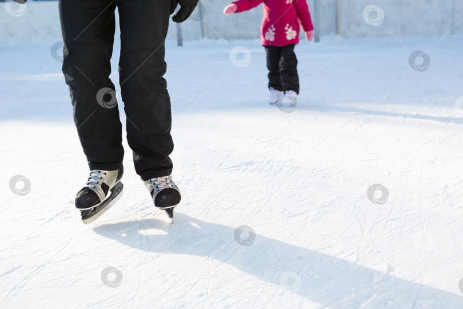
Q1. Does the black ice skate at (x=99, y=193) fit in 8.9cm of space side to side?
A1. no

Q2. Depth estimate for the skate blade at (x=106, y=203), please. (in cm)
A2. The skate blade at (x=106, y=203) sits about 291cm away.

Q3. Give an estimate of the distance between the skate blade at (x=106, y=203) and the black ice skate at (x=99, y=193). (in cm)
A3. Best guess: 11cm.

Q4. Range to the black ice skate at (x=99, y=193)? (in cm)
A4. The depth is 280cm.

